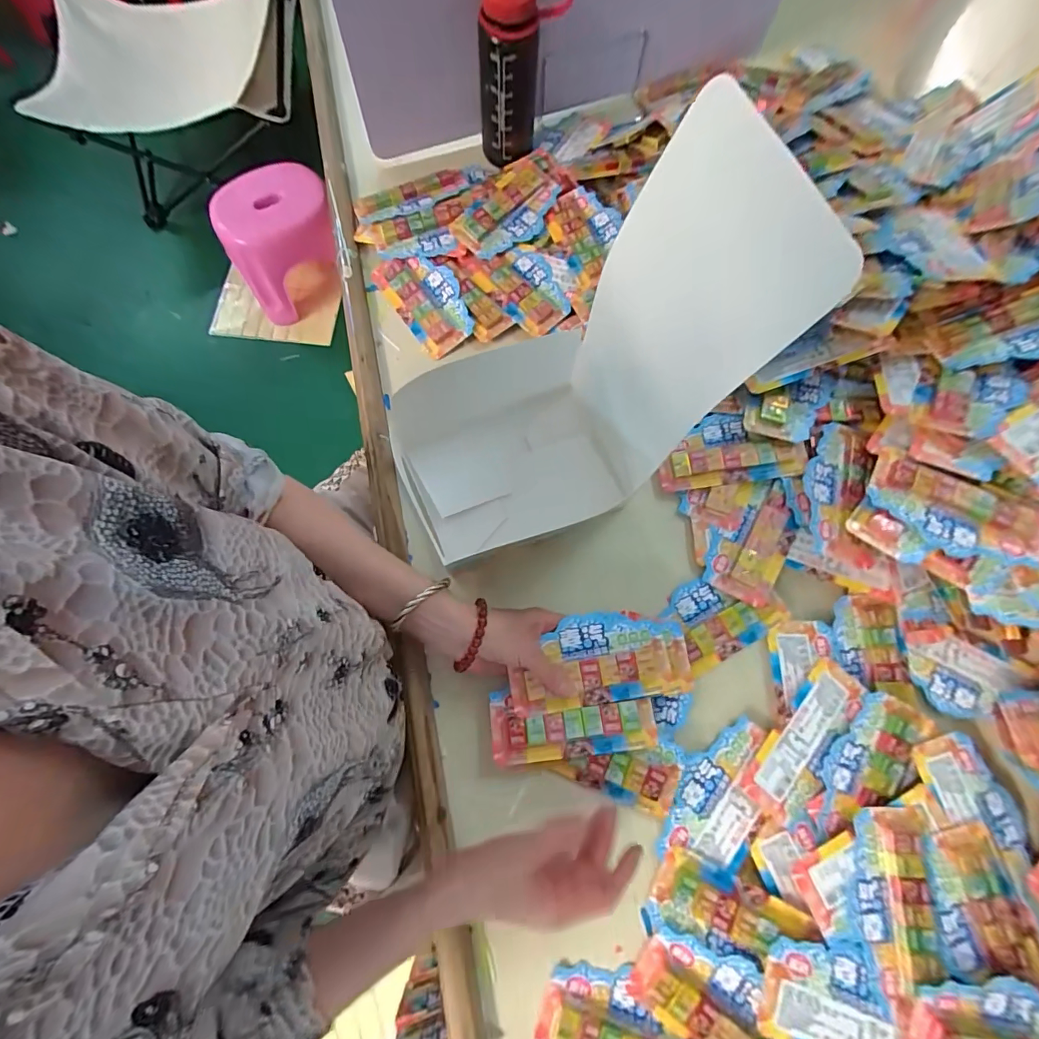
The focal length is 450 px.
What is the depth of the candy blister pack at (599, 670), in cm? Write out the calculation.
Edges: (508, 674), (686, 647)
Real size ≈ 16.7 cm
Size in pixels = √((686 - 508)² + (674 - 647)²) = 180 px
Depth = focal length · real size / size in pixels = 450 · 16.7 / 180 = 41.8 cm
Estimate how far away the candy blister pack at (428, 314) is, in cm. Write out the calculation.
Edges: (382, 261), (452, 351)
Real size ≈ 13.8 cm
Size in pixels = √((452 - 382)² + (351 - 261)²) = 114 px
Depth = focal length · real size / size in pixels = 450 · 13.8 / 114 = 54.5 cm
